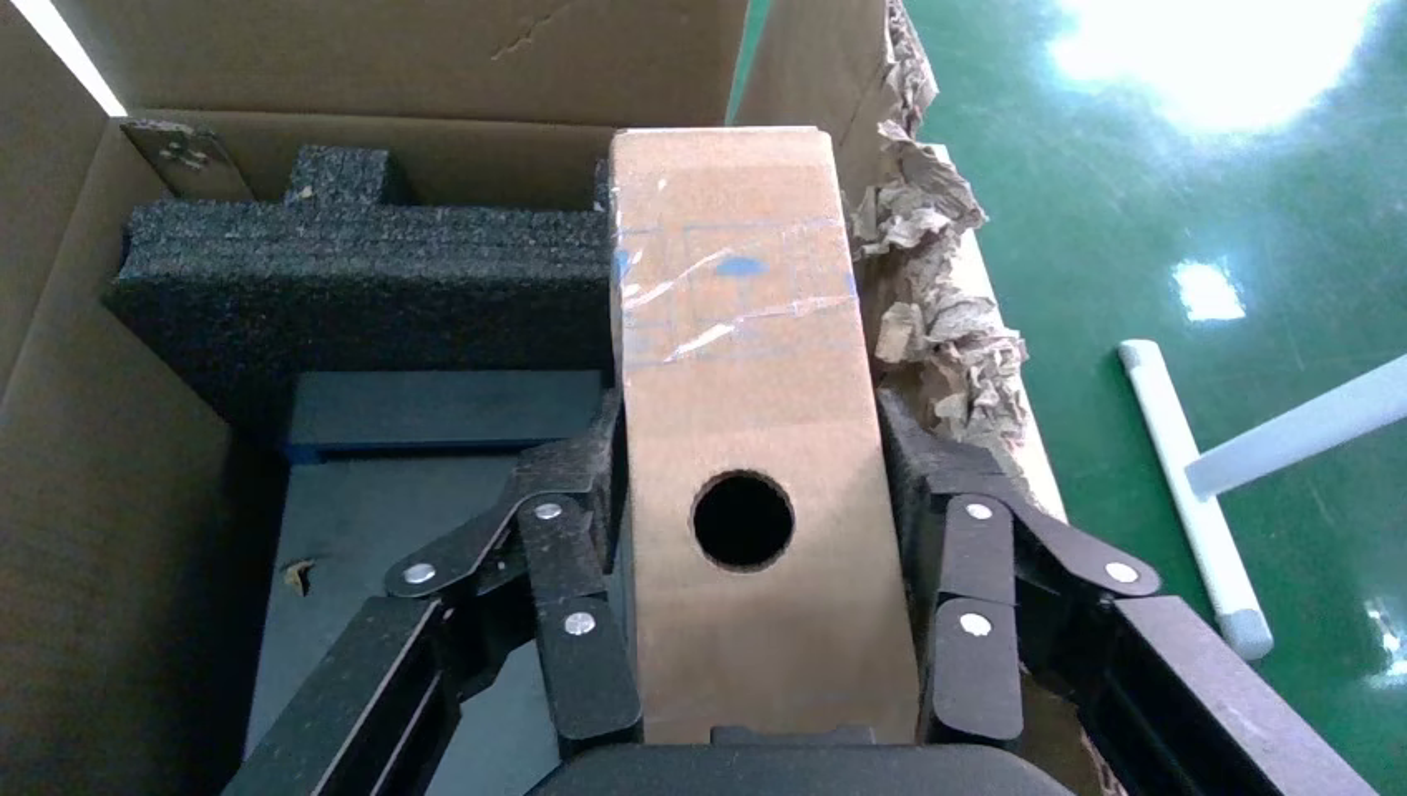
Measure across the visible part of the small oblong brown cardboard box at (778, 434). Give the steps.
Real size ≈ 4.9 cm
Edges: (625, 436), (880, 434)
Apparent size = √((880 − 625)² + (436 − 434)²) = 255 px
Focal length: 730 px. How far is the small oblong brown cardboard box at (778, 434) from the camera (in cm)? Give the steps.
Distance = focal length × real size ÷ apparent size = 730 × 4.9 ÷ 255 = 14.0 cm
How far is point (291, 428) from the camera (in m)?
0.360
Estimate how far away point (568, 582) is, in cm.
9.7
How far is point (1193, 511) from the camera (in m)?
1.077
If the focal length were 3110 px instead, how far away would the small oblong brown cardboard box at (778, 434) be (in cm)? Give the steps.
Distance = focal length × real size ÷ apparent size = 3110 × 4.9 ÷ 255 = 59.8 cm
